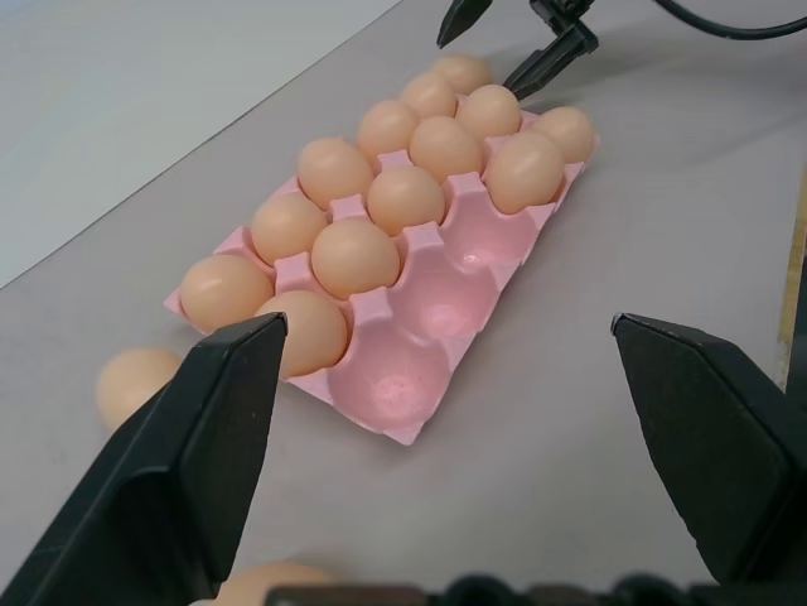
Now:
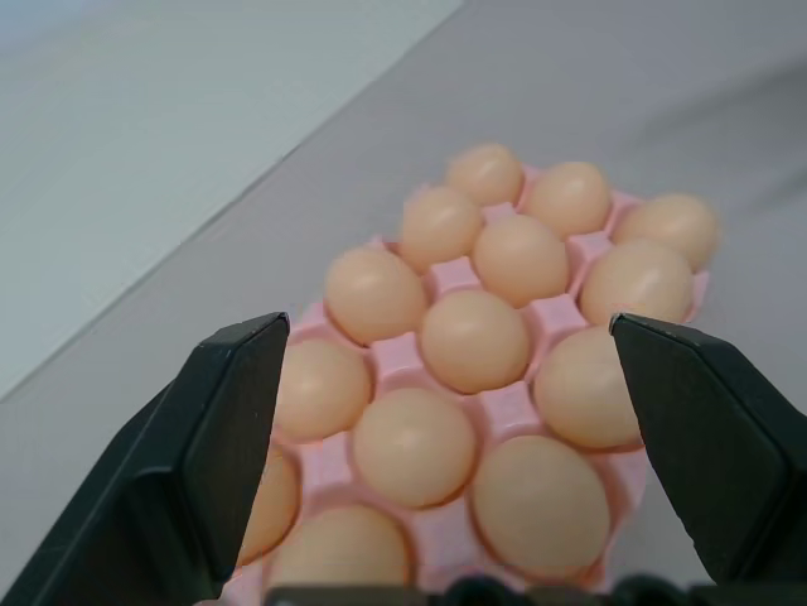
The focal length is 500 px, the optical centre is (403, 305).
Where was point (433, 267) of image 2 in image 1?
[379, 155]
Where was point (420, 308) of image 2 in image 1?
[367, 182]
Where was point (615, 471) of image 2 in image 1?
[491, 273]
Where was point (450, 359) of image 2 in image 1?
[384, 206]
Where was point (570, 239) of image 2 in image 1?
[485, 139]
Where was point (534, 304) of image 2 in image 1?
[450, 179]
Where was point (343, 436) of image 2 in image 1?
[306, 254]
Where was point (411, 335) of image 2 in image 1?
[359, 197]
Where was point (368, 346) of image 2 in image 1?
[326, 208]
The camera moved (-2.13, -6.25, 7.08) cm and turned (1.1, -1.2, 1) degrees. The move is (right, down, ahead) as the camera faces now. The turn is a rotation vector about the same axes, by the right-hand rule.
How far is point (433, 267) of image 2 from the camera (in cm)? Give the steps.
Match in image 1: (379, 155)
Lens distortion: small
Corrected for the turn = (379, 155) rotated by (-1.1, 1.2, -1) degrees = (387, 166)
Parallax in y = 166 - 267 = -101 px
Pixels from centre = 166 - 305 = -139 px
Depth = (focal length · move down - pixels from centre · move ahead) / parallax = (500 · (-6.25) - (-139) · 7.08) / (-101) = (-3125 - (-984.12)) / (-101) = -2140.88 / (-101) = 21.2 cm
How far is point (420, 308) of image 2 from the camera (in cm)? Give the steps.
Match in image 1: (367, 182)
Lens distortion: small
Corrected for the turn = (367, 182) rotated by (-1.1, 1.2, -1) degrees = (376, 193)
Parallax in y = 193 - 308 = -115 px
Pixels from centre = 193 - 305 = -112 px
Depth = (focal length · move down - pixels from centre · move ahead) / parallax = (500 · (-6.25) - (-112) · 7.08) / (-115) = (-3125 - (-792.96)) / (-115) = -2332.04 / (-115) = 20.3 cm
